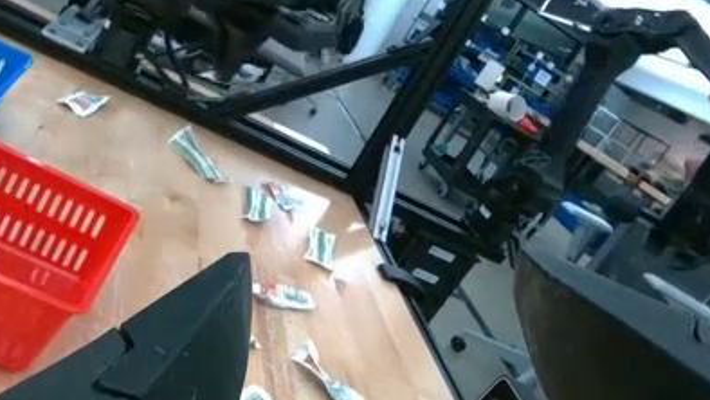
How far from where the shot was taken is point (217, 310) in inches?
3.25

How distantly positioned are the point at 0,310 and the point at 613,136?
468.2cm

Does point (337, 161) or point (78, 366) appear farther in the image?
point (337, 161)

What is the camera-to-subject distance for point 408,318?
1.927 ft

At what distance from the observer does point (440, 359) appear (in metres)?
0.549

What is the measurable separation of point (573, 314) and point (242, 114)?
69.7 centimetres

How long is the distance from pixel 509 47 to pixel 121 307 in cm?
394.9

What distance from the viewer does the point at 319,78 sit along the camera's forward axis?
75.2 cm

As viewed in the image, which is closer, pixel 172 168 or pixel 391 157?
pixel 172 168

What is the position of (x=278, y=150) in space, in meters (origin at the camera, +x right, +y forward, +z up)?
(-0.103, 0.775, 0.067)

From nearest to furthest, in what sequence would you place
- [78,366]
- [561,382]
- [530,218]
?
[78,366], [561,382], [530,218]

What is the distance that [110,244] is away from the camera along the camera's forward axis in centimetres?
34.1

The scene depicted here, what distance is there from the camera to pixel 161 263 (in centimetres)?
42.8

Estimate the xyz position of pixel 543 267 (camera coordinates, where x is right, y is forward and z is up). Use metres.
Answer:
(0.030, 0.097, -0.011)

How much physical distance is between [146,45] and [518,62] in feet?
11.800

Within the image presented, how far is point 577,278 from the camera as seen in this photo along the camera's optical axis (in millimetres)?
92

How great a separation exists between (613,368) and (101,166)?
1.635ft

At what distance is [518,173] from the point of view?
917mm

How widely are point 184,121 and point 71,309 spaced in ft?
1.563

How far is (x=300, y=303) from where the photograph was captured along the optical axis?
19.18 inches

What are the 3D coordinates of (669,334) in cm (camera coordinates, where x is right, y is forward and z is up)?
(3.8, 7.3, -1.6)

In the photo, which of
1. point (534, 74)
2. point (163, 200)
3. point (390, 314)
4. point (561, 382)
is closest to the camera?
point (561, 382)

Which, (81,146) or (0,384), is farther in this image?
(81,146)
